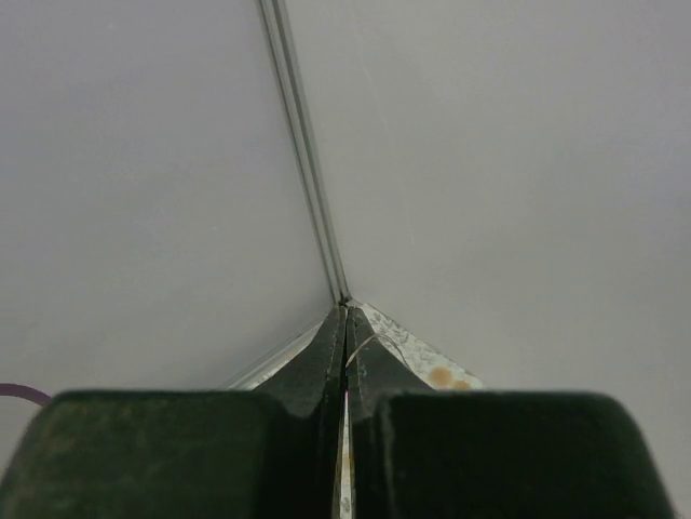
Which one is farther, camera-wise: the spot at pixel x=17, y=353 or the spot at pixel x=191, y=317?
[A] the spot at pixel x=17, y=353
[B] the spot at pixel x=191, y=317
B
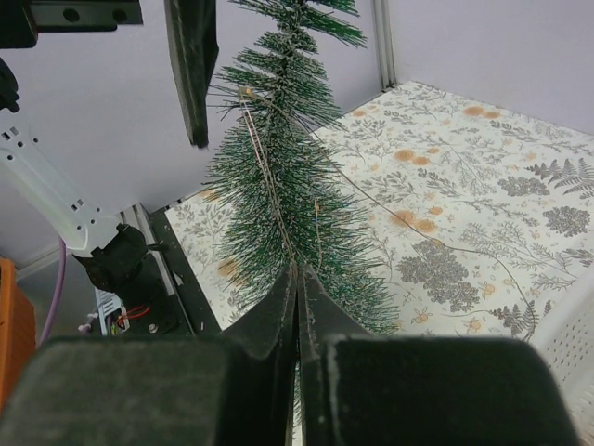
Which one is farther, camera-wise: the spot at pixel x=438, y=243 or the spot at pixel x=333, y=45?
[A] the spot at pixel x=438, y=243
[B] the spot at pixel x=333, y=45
B
